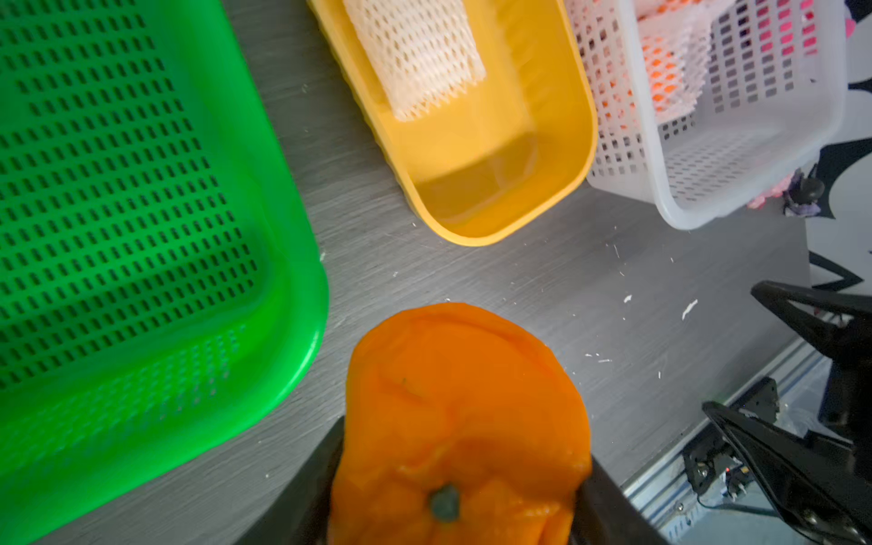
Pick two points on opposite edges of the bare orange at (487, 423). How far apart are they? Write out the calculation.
Physical span ~ 5.3 cm
Endpoints: (346, 423), (589, 423)
Span in pixels = 589 - 346 = 243 px
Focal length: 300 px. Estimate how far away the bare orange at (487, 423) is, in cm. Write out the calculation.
Distance = focal length * physical span / span in pixels = 300 * 5.3 / 243 = 6.5 cm
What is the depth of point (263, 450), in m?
0.233
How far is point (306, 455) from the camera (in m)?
0.243
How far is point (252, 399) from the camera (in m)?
0.142
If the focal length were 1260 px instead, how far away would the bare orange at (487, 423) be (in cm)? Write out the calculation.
Distance = focal length * physical span / span in pixels = 1260 * 5.3 / 243 = 27.5 cm
